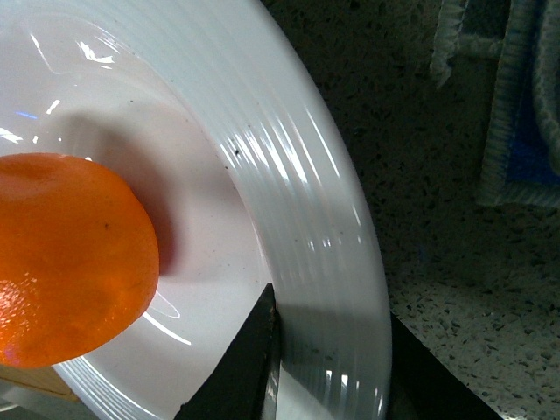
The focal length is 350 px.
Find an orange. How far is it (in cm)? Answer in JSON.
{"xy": [71, 263], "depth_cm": 9.7}
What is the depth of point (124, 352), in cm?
17.0
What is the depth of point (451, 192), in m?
0.095
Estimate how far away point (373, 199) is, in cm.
10.6
